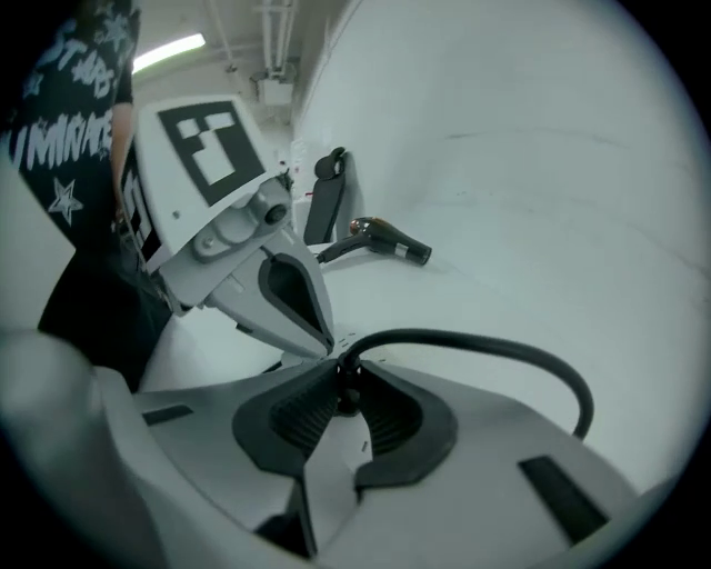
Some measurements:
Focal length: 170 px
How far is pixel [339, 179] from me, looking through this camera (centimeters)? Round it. Around 78 centimeters.
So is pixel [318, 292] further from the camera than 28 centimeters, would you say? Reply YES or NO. NO
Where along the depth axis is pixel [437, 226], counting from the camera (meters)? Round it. Close to 0.40 meters.
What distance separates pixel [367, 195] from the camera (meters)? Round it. 0.71 meters, roughly.
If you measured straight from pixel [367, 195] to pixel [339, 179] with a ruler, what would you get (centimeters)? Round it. Estimated: 19 centimeters.
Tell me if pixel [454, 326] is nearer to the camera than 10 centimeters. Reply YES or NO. NO
